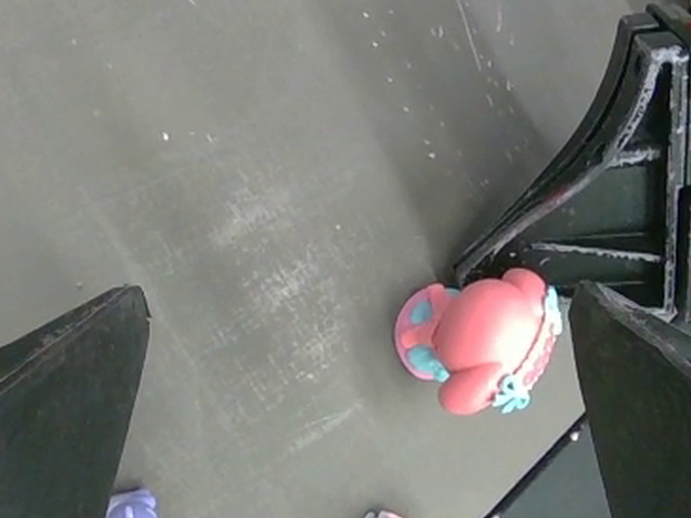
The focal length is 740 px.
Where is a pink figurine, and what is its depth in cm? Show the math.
Position in the image: (481, 339)
Edges: (470, 285), (492, 406)
Span in the image = sqrt((492 - 470)^2 + (406 - 285)^2) = 123 px
Physical span ≈ 4.2 cm
Distance from the camera = focal length * physical span / span in the image = 740 * 4.2 / 123 = 25.3 cm
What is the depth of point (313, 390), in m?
0.27
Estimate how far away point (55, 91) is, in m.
0.25
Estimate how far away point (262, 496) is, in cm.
25.6
